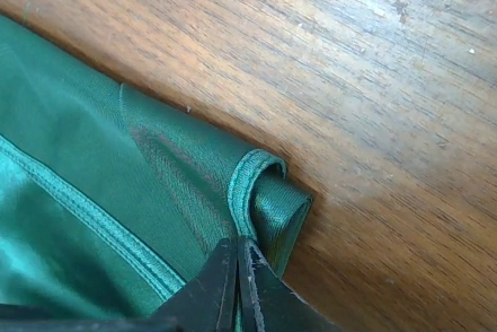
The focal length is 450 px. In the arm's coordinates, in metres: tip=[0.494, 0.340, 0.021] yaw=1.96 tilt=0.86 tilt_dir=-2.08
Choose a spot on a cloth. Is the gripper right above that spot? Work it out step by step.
Cloth: at (88, 195)
Spot straight below the gripper: (254, 240)
Gap right in the picture ≈ -0.090 m
Gap up in the picture ≈ 0.004 m
Picture right, in the arm's axes = (cos(yaw), sin(yaw)) = (cos(1.96), sin(1.96)) = (-0.379, 0.925)
Picture up, in the arm's axes = (-sin(yaw), cos(yaw)) = (-0.925, -0.379)
Move = gap right × picture right + gap up × picture up = -0.090 × (-0.379, 0.925) + 0.004 × (-0.925, -0.379) = (0.030, -0.085) m
New position = tip + move = (0.494, 0.340) + (0.030, -0.085) = (0.524, 0.255) m
Length of the move = √(0.030² + (-0.085)²) = 0.090 m
Lined up (within 0.02 m)? 0.090 ≥ 0.02, so no
